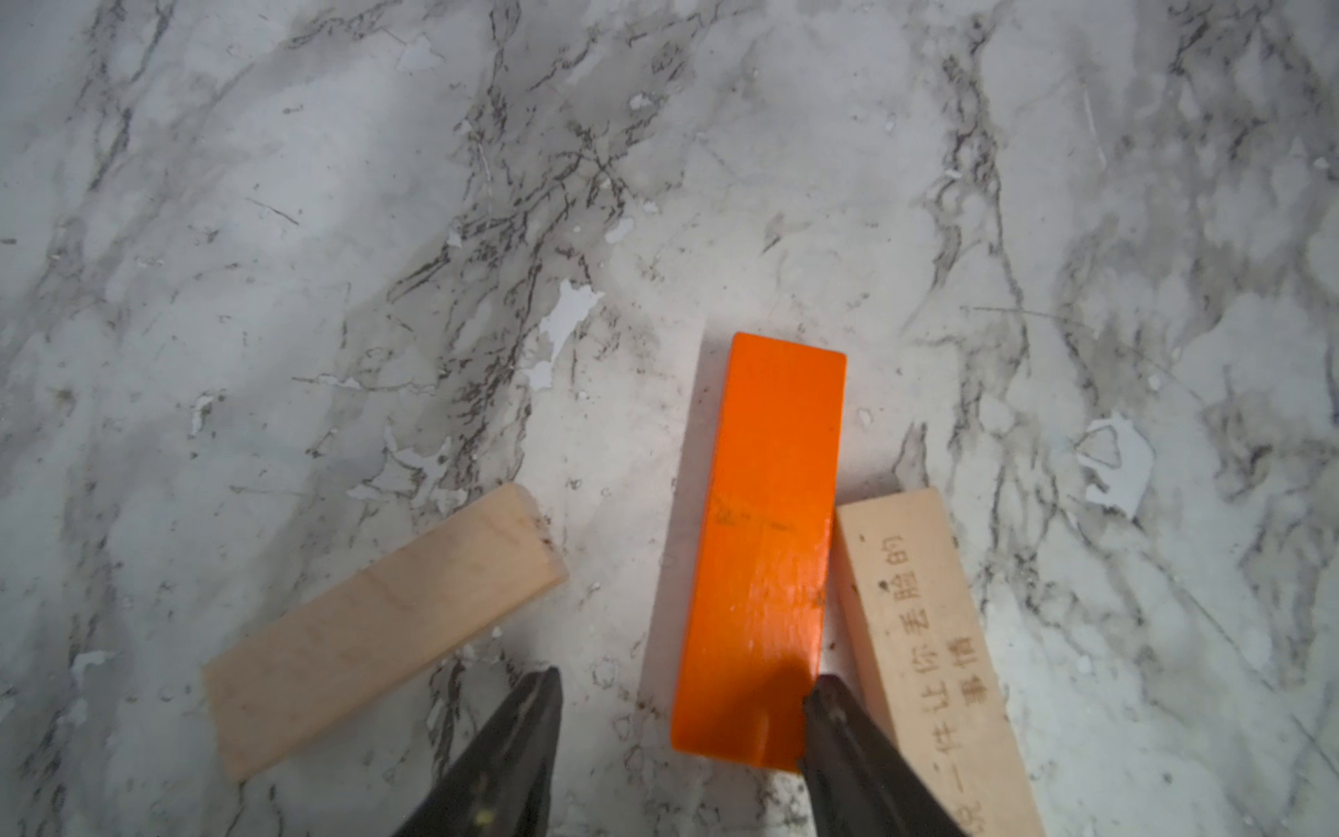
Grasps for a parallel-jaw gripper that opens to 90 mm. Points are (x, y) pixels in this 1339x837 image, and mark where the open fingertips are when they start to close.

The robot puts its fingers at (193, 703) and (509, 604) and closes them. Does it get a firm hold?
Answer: No

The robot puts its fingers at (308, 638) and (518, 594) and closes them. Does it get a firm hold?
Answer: No

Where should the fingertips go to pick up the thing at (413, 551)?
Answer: [[372, 527], [449, 718]]

